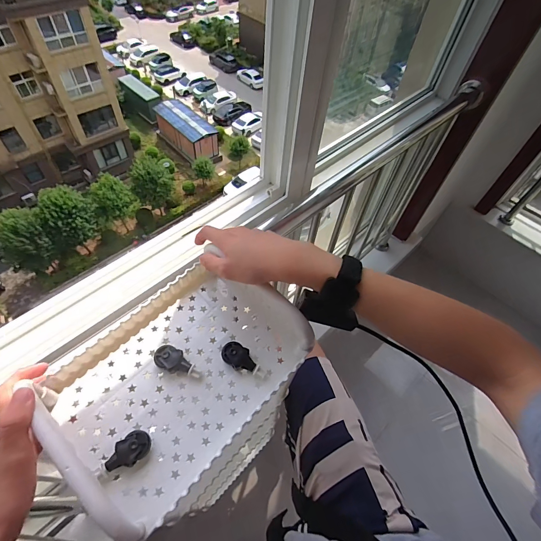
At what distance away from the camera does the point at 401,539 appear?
0.435 meters

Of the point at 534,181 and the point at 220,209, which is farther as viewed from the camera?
the point at 534,181

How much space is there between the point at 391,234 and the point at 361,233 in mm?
355

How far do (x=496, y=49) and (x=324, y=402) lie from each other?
1076mm

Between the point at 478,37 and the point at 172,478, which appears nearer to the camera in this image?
the point at 172,478

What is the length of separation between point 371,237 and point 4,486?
49.39 inches

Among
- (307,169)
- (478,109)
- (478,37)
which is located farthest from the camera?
(478,109)

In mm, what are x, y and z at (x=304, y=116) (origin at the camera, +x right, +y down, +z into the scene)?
(58, -263, 559)

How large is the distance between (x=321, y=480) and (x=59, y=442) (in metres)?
0.404

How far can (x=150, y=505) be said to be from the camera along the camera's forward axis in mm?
337

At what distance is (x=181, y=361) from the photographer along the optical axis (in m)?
0.407

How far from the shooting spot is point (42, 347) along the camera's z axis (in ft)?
1.694

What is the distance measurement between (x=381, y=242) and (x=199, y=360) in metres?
1.229

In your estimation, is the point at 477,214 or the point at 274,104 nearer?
the point at 274,104

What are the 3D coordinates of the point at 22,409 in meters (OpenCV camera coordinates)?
(-0.216, 0.121, 0.285)

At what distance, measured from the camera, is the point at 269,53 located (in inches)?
20.55

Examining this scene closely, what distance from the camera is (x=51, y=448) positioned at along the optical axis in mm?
277

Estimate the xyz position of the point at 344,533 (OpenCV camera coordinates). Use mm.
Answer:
(105, 370, 460)

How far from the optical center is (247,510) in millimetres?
1289

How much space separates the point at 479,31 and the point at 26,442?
131.3 cm

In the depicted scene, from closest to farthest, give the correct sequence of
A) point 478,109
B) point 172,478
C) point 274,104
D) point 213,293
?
point 172,478 → point 213,293 → point 274,104 → point 478,109

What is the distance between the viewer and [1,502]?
0.859 feet

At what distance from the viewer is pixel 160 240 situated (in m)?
0.629
